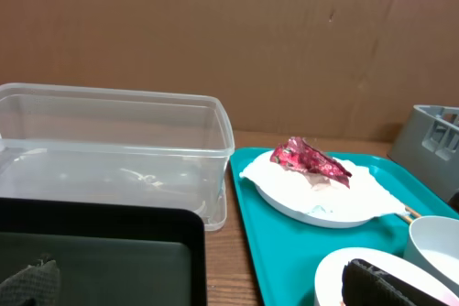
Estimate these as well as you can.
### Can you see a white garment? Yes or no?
no

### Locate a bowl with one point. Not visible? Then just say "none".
458,252

